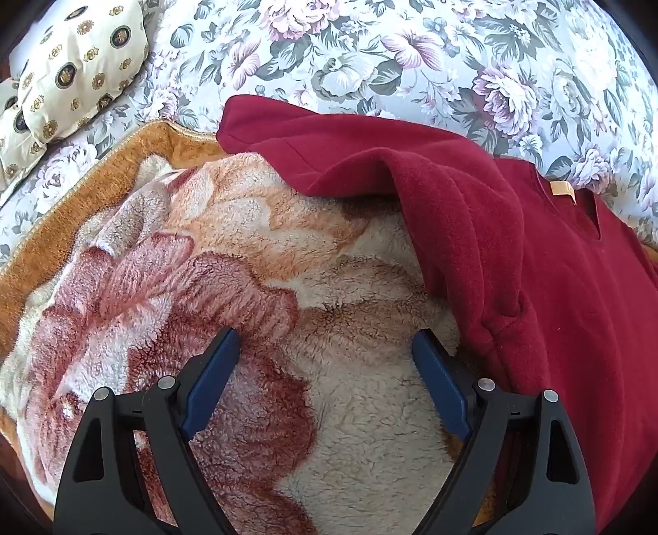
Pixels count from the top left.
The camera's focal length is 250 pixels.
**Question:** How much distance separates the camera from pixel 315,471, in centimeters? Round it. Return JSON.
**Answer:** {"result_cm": 8}

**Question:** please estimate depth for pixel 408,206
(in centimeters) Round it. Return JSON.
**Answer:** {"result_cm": 9}

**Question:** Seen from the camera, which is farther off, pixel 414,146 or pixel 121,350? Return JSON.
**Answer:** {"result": "pixel 414,146"}

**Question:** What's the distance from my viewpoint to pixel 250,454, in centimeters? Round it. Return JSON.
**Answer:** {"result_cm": 8}

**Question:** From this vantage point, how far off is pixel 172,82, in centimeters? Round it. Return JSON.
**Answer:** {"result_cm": 24}

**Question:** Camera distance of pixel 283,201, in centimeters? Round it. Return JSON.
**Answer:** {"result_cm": 18}

